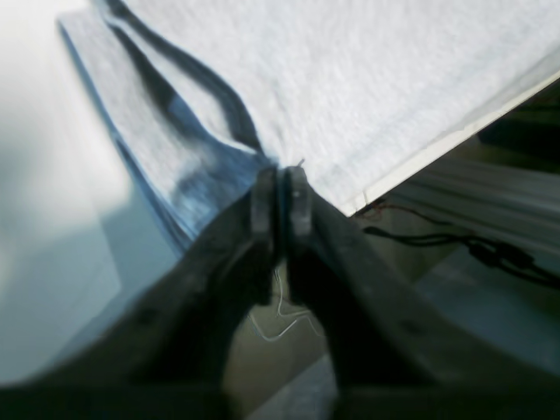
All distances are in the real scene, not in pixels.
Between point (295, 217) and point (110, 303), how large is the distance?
10.0 cm

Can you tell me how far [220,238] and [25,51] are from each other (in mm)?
91

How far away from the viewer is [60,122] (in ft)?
0.368

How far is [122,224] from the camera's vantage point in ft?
0.426

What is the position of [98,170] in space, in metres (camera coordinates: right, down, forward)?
(-0.069, -0.015, 0.121)

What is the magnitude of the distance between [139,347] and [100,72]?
99 millimetres

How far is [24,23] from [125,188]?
0.060 meters

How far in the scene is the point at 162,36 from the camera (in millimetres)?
116

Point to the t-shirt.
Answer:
(371, 75)

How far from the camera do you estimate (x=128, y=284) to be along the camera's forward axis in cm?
13.8

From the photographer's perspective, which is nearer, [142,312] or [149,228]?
[142,312]

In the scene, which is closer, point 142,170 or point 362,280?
point 362,280

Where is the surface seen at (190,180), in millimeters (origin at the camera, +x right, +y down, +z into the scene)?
(-37, -12, 132)

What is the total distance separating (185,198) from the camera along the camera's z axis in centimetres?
13.3

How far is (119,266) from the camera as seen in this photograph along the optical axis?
5.30 inches

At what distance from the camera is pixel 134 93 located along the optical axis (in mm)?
117

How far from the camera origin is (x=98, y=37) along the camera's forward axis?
4.32 inches

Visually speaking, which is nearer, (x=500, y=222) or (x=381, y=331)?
(x=381, y=331)
